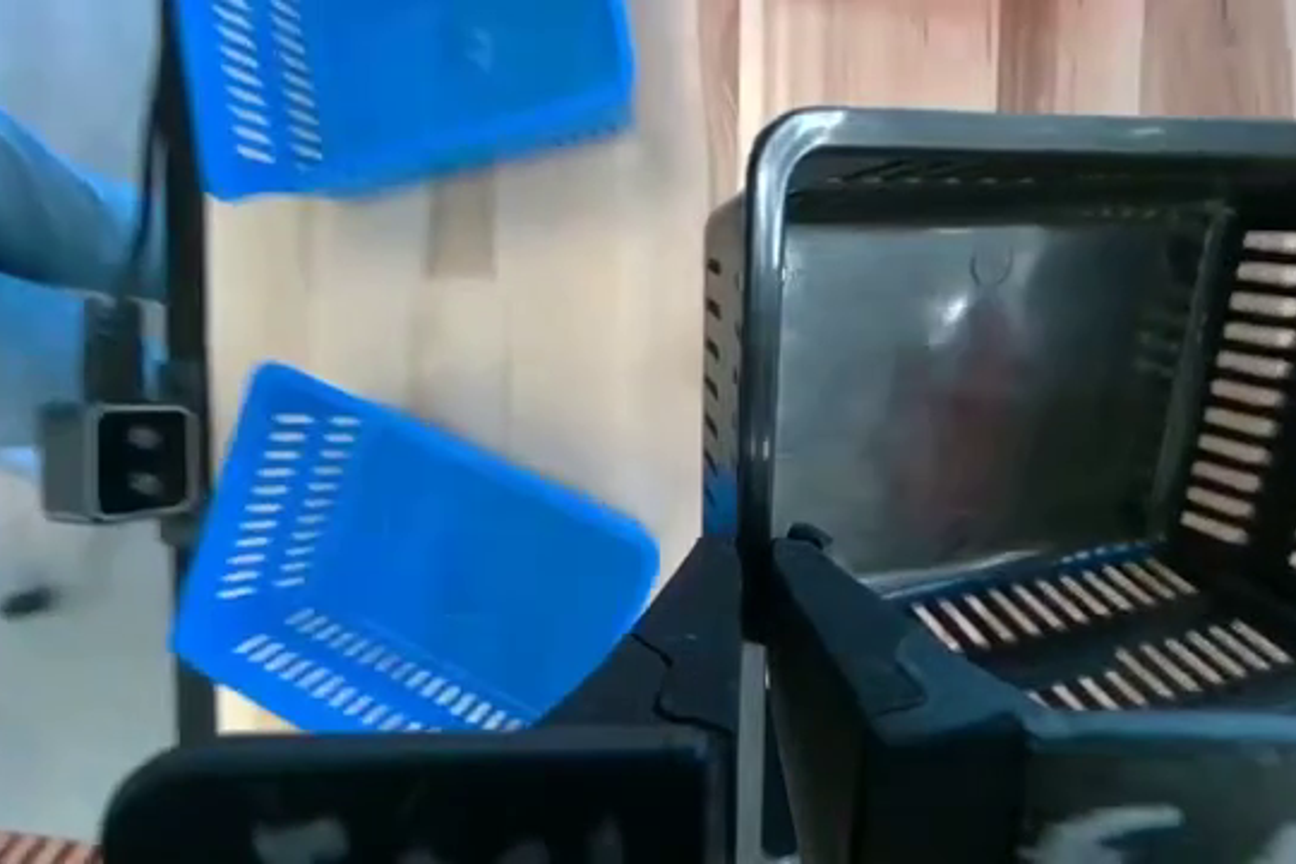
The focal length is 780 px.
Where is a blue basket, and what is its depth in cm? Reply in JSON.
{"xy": [358, 94], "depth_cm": 29.9}
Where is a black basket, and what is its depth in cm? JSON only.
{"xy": [1069, 356], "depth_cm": 17.2}
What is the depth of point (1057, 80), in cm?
25.4
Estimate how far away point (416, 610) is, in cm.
31.2
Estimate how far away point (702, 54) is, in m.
0.278
